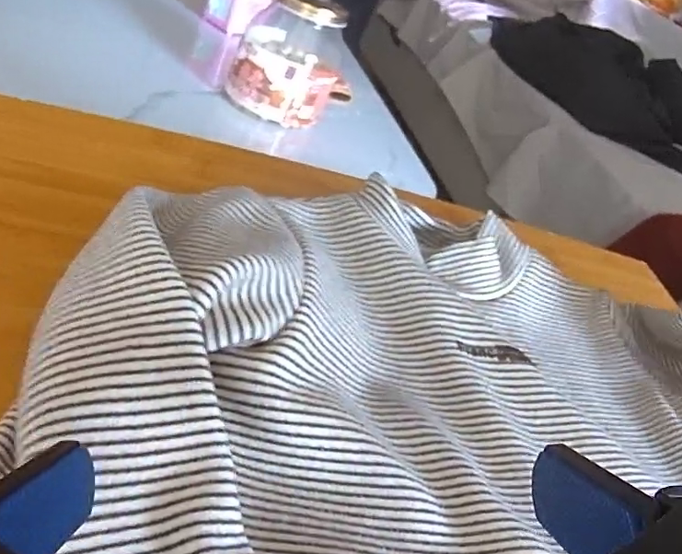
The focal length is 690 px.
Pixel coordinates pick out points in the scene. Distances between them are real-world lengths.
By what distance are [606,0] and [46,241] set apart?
234.1cm

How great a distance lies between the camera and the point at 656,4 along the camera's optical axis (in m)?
2.061

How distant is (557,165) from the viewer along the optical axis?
4.273 ft

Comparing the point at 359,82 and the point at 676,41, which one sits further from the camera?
the point at 676,41

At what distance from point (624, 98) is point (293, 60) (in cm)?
92.5

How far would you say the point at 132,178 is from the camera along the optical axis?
1.139 feet

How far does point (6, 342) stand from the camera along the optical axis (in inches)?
9.02

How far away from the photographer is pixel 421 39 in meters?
1.931

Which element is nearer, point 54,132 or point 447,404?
point 447,404

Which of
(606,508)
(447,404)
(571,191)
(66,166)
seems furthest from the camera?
(571,191)

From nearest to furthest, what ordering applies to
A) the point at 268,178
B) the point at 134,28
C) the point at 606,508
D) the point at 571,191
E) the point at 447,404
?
the point at 606,508 → the point at 447,404 → the point at 268,178 → the point at 134,28 → the point at 571,191

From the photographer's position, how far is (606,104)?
4.461 feet

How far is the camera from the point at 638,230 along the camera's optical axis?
40.79 inches

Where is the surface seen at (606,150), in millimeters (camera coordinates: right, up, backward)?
(525, 249, -1274)

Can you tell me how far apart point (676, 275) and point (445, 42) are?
1.069 meters

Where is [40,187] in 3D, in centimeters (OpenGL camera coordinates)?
(-14.4, 4.4, -30.8)

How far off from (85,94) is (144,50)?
0.585ft

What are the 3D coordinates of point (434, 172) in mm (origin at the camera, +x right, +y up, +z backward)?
(259, 288, -1880)

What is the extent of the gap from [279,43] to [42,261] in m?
0.521

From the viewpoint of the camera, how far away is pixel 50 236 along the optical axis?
0.285 meters

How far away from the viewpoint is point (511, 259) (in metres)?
0.396

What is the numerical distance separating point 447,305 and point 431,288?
12 millimetres
